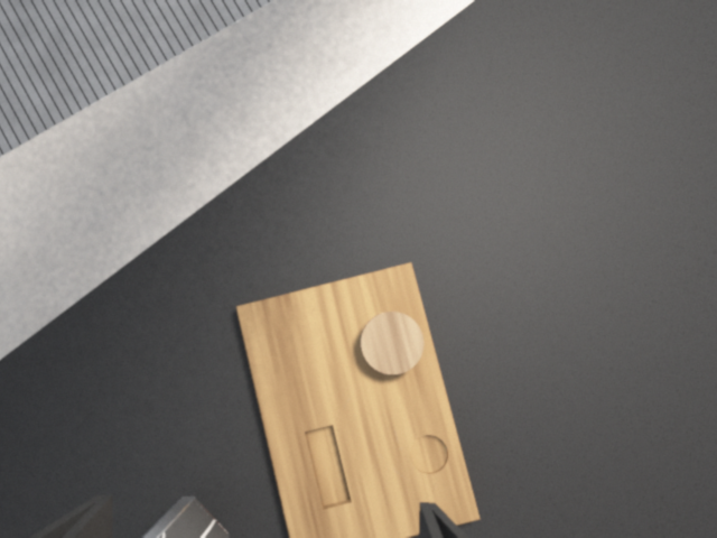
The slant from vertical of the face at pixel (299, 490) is 90°.
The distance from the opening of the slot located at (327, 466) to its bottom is 0.7 cm.
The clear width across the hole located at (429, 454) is 2.1 cm.
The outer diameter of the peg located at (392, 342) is 3.4 cm.
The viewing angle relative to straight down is 6°.
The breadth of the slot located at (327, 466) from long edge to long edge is 1.6 cm.
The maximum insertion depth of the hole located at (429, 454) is 0.3 cm.
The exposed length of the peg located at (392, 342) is 1.4 cm.
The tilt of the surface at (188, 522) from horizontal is 73°.
